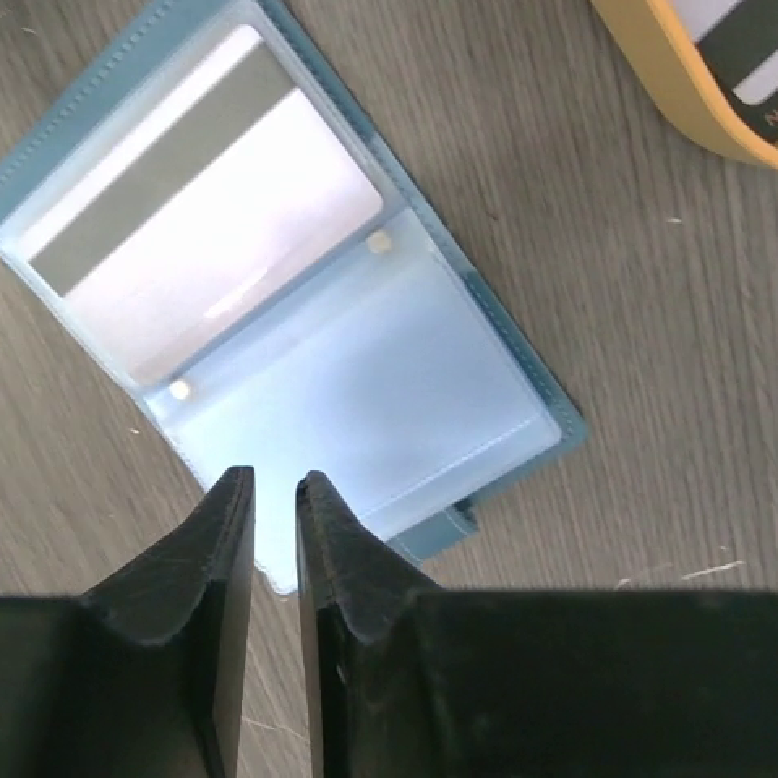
Q1. Determine the axial distance between the fingertips and the light blue pocket page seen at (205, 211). I need it in mm. Digits only.
A1. 68

